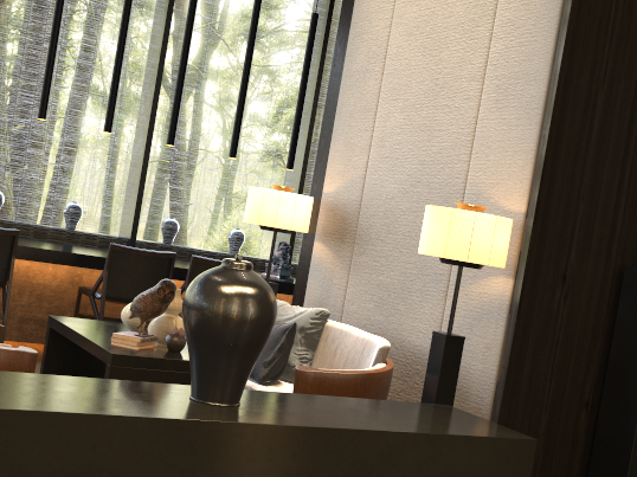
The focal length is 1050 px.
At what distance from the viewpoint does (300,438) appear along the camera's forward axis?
10.8 feet

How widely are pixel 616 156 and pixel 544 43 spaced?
596 millimetres

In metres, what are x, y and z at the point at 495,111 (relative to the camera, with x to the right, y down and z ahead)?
(0.82, -0.58, 4.81)

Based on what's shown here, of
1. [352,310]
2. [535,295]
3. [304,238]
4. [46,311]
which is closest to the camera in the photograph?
[535,295]

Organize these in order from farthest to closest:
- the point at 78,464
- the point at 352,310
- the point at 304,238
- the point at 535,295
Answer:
the point at 304,238
the point at 352,310
the point at 535,295
the point at 78,464

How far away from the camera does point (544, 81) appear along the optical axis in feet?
14.9

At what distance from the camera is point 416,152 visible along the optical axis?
5365 millimetres

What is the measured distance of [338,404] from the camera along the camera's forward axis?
3.82 metres

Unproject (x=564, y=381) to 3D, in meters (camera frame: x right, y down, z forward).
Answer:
(1.09, 0.64, 4.57)

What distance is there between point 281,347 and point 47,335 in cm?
110

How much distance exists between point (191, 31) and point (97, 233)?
6.77 ft

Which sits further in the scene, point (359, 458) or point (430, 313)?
point (430, 313)

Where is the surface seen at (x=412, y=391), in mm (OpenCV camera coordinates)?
(459, 746, 5073)

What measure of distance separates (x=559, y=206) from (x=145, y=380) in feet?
6.20

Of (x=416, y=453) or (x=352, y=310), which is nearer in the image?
(x=416, y=453)

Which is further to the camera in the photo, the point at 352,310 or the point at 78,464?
the point at 352,310

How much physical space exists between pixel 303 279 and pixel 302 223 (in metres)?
0.44

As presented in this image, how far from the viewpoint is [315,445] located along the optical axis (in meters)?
3.31

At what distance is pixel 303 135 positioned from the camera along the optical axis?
988cm

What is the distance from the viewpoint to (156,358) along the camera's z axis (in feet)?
14.0

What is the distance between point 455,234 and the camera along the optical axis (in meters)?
4.25

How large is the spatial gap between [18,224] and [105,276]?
80.8 inches

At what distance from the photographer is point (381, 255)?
18.1 ft
